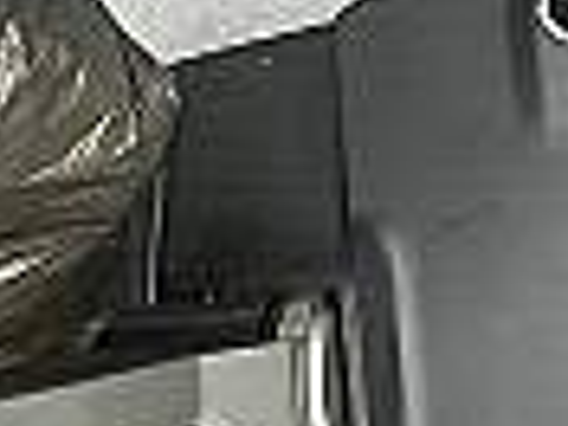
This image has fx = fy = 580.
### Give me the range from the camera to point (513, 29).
approximately 16.4 in

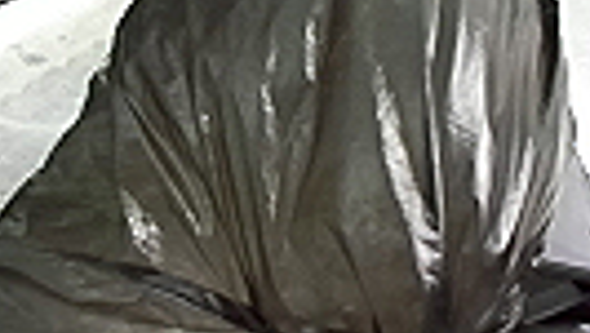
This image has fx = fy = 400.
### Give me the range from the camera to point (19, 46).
approximately 27.7 in

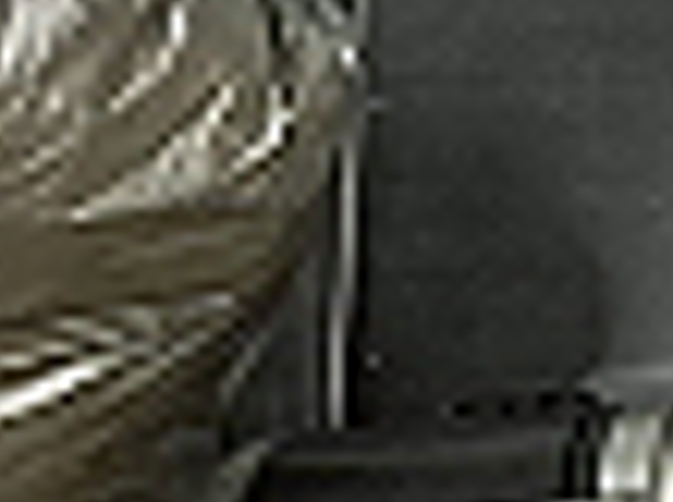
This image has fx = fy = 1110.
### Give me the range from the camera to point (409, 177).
approximately 21.3 in

